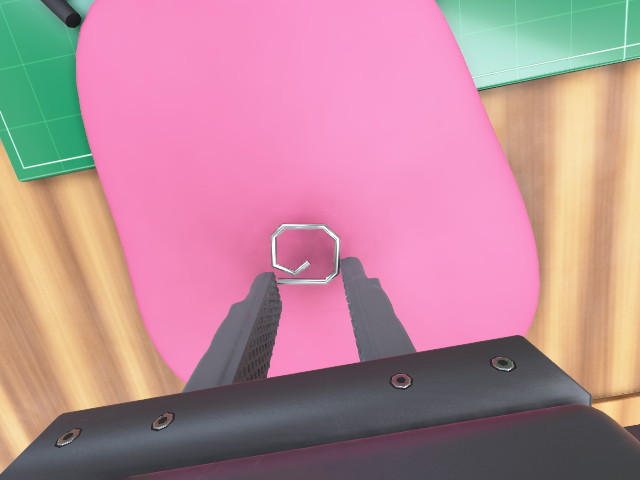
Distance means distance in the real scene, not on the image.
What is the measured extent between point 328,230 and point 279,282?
0.042 meters

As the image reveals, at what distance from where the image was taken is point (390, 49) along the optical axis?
6.84 inches

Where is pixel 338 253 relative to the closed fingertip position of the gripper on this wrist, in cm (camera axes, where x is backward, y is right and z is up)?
(0.8, 1.6, 1.8)

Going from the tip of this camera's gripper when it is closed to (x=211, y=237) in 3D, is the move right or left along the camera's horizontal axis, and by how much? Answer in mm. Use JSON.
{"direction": "left", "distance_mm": 65}

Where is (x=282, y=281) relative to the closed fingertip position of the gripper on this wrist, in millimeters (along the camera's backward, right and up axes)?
(4, -16, 2)

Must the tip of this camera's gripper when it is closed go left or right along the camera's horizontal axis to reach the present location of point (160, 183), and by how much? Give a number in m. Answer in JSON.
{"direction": "left", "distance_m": 0.094}

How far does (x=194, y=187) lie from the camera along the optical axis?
0.192 meters

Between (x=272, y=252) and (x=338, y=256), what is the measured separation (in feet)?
0.123

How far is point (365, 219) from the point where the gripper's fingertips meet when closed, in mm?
53

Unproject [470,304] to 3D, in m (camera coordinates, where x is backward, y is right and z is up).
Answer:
(-0.219, 0.106, -0.045)

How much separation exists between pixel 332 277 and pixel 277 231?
0.041 metres

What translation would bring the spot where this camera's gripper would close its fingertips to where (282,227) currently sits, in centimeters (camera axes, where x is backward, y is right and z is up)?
(1.2, -1.5, 3.3)

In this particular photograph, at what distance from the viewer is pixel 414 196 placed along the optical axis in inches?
7.64

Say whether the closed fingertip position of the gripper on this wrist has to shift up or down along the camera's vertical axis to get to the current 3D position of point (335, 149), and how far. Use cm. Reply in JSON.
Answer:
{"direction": "up", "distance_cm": 7.9}

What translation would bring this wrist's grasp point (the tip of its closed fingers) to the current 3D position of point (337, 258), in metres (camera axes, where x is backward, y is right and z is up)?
(0.008, 0.015, 0.015)

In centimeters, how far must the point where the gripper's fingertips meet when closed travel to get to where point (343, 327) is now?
5.2

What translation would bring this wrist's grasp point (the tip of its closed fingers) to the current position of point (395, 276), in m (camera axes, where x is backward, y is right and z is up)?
(-0.021, 0.055, 0.002)

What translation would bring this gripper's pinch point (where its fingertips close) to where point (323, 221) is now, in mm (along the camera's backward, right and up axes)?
(-10, 8, 37)

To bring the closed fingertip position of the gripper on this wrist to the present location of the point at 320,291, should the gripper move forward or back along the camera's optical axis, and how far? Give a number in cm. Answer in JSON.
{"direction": "forward", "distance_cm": 2.4}

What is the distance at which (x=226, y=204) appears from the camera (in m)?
0.194
